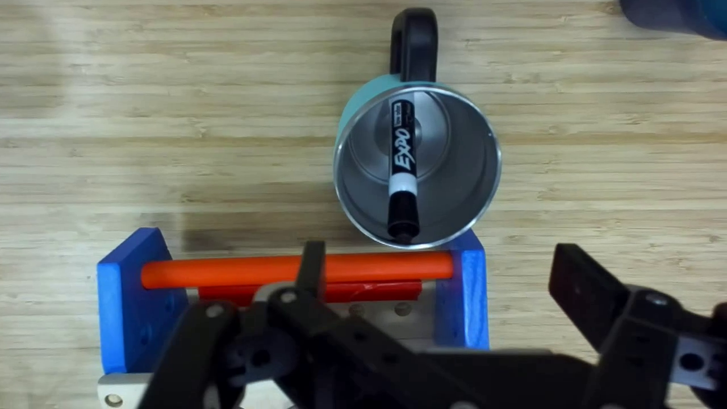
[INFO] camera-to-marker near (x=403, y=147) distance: 0.25 m
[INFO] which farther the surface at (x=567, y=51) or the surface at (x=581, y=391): the surface at (x=567, y=51)
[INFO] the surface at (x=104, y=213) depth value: 0.35 m
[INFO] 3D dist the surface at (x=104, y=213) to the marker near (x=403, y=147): 0.26 m
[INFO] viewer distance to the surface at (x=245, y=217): 0.35 m
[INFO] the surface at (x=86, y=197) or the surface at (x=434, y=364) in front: the surface at (x=434, y=364)
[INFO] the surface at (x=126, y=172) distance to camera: 0.34 m
